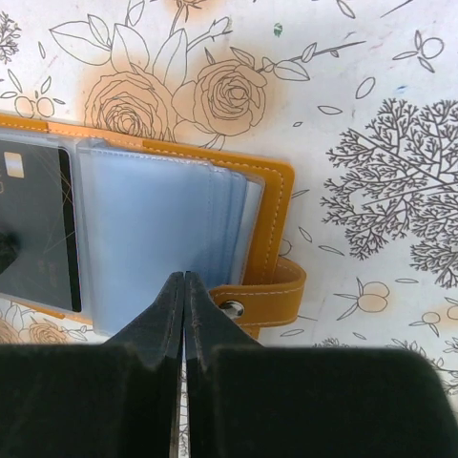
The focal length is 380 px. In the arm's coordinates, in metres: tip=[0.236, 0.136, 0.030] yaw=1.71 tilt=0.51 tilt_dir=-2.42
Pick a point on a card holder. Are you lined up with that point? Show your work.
Card holder: pixel (248, 193)
Going straight down, the gripper lands at: (190, 272)
Offset right in the picture ~ 0.021 m
Offset up in the picture ~ 0.036 m
Picture right, in the arm's axes = (cos(yaw), sin(yaw)) = (cos(1.71), sin(1.71)) = (-0.139, 0.990)
Picture up, in the arm's axes = (-sin(yaw), cos(yaw)) = (-0.990, -0.139)
Move = offset right * picture right + offset up * picture up = 0.021 * (-0.139, 0.990) + 0.036 * (-0.990, -0.139) = (-0.039, 0.016) m
Goal = tip + move = (0.236, 0.136) + (-0.039, 0.016) = (0.197, 0.152) m
Distance to move = sqrt((-0.039)**2 + 0.016**2) = 0.042 m
Lined up (within 0.02 m)? 0.042 >= 0.02, so no
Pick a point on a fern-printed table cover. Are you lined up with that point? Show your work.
Fern-printed table cover: pixel (369, 93)
Going straight down, the gripper lands at: (190, 272)
Offset right in the picture ~ 0.058 m
Offset up in the picture ~ 0.072 m
Picture right, in the arm's axes = (cos(yaw), sin(yaw)) = (cos(1.71), sin(1.71)) = (-0.139, 0.990)
Picture up, in the arm's axes = (-sin(yaw), cos(yaw)) = (-0.990, -0.139)
Move = offset right * picture right + offset up * picture up = 0.058 * (-0.139, 0.990) + 0.072 * (-0.990, -0.139) = (-0.079, 0.047) m
Goal = tip + move = (0.236, 0.136) + (-0.079, 0.047) = (0.157, 0.183) m
Distance to move = sqrt((-0.079)**2 + 0.047**2) = 0.092 m
Lined up (within 0.02 m)? 0.092 >= 0.02, so no
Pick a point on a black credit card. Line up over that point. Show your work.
Black credit card: pixel (19, 180)
Going straight down, the gripper lands at: (190, 272)
Offset right in the picture ~ -0.080 m
Offset up in the picture ~ 0.031 m
Picture right, in the arm's axes = (cos(yaw), sin(yaw)) = (cos(1.71), sin(1.71)) = (-0.139, 0.990)
Picture up, in the arm's axes = (-sin(yaw), cos(yaw)) = (-0.990, -0.139)
Move = offset right * picture right + offset up * picture up = -0.080 * (-0.139, 0.990) + 0.031 * (-0.990, -0.139) = (-0.020, -0.084) m
Goal = tip + move = (0.236, 0.136) + (-0.020, -0.084) = (0.216, 0.052) m
Distance to move = sqrt((-0.020)**2 + (-0.084)**2) = 0.086 m
Lined up already (within 0.02 m)? 0.086 >= 0.02, so no
